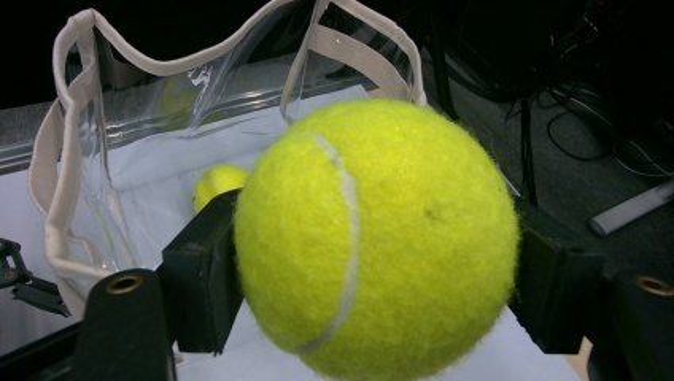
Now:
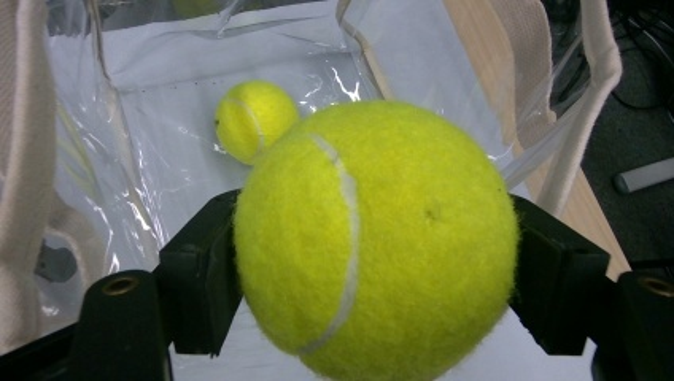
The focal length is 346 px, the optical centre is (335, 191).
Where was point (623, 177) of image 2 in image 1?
[596, 220]
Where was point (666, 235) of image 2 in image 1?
[659, 270]
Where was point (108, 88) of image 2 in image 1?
[110, 187]
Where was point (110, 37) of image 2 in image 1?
[112, 151]
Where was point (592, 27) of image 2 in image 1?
[415, 86]
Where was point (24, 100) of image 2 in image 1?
[67, 153]
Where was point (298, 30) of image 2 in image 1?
[255, 128]
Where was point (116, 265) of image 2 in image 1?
hidden
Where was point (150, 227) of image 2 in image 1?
hidden
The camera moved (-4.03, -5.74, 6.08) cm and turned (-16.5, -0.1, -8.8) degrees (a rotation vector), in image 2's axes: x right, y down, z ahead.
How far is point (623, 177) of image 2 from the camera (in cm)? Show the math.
In image 1: (596, 220)
Lens distortion: small
With the camera's turn undone = (596, 220) rotated by (16.5, 0.1, 8.8) degrees = (597, 160)
Shift in x = 597 − 623 = -26 px
Pixels from centre = 597 − 335 = 262 px
Depth = (focal length × move right − pixels from centre × move ahead) / shift = (346 × (-4.03) − 262 × 6.08) / (-26) = (-1394.38 − 1592.96) / (-26) = -2987.34 / (-26) = 114.9 cm
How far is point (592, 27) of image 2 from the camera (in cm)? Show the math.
In image 1: (415, 86)
Lens distortion: small
With the camera's turn undone = (415, 86) rotated by (16.5, 0.1, 8.8) degrees = (452, -20)
Shift in x = 452 − 592 = -140 px
Pixels from centre = 452 − 335 = 117 px
Depth = (focal length × move right − pixels from centre × move ahead) / shift = (346 × (-4.03) − 117 × 6.08) / (-140) = (-1394.38 − 711.36) / (-140) = -2105.74 / (-140) = 15.0 cm
